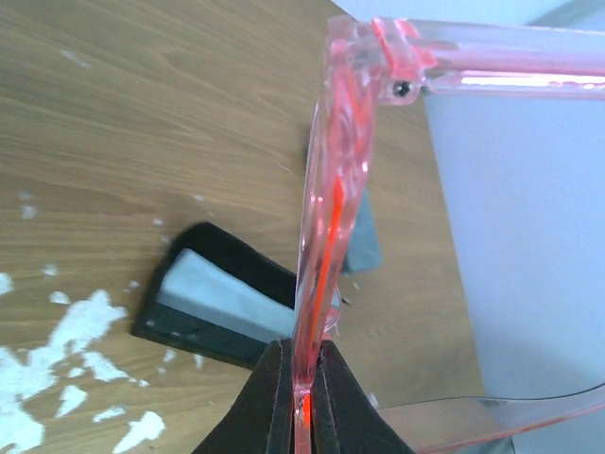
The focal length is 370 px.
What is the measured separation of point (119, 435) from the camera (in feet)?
0.78

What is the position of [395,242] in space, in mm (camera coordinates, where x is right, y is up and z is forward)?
(140, -17, 549)

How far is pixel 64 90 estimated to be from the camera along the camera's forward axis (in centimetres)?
26.3

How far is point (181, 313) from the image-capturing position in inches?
10.13

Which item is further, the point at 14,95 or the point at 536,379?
the point at 536,379

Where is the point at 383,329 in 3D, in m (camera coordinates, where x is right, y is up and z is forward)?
(0.106, -0.127, 0.476)

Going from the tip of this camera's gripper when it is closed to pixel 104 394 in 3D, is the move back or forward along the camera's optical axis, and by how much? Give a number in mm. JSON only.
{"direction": "forward", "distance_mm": 143}

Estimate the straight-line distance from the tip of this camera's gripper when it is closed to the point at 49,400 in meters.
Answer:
0.20

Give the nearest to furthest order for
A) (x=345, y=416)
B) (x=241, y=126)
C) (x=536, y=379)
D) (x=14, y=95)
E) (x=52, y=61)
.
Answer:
(x=345, y=416) < (x=14, y=95) < (x=52, y=61) < (x=241, y=126) < (x=536, y=379)

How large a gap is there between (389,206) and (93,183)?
410 mm

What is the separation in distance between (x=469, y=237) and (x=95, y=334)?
2.281 feet

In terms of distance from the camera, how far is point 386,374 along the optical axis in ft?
1.50

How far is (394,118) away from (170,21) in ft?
1.36

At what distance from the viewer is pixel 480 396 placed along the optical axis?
637 mm

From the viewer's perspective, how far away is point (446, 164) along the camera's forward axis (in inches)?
31.22

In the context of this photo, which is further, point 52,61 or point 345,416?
point 52,61

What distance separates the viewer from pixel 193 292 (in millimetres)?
289

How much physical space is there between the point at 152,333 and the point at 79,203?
10.3 centimetres

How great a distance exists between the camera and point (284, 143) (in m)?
0.42

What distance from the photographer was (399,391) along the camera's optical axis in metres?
0.47

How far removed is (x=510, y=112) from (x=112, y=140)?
71.4 cm

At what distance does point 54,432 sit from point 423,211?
57.8cm

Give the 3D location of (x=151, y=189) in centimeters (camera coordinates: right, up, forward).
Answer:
(-11.9, 3.3, 29.4)

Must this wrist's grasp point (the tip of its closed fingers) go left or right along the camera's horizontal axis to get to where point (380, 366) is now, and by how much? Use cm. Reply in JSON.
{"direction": "right", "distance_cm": 9.7}

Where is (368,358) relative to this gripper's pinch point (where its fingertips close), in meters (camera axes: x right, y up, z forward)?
(0.079, -0.118, 0.345)

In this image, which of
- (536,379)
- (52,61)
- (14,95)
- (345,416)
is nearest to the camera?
(345,416)
